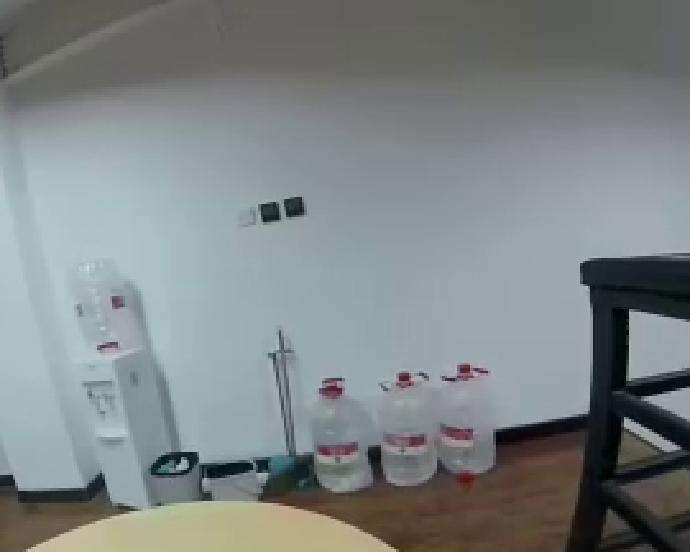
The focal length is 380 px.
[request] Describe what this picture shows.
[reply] A room with a white wall and a wood-look floor, where a water dispenser, bins, cleaning tools and large clear water bottles stand along the wall, with a round pale tabletop and a piece of black furniture closer to the camera.
[request] Of the table at (198, 545) and the spot at pixel (451, 486), which one is farther from the camera?
[reply] The spot at pixel (451, 486).
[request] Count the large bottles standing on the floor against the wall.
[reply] Three bottles
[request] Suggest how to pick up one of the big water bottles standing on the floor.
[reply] Grip it firmly by the handle at the top and keep it upright as you lift, since it may be heavy.
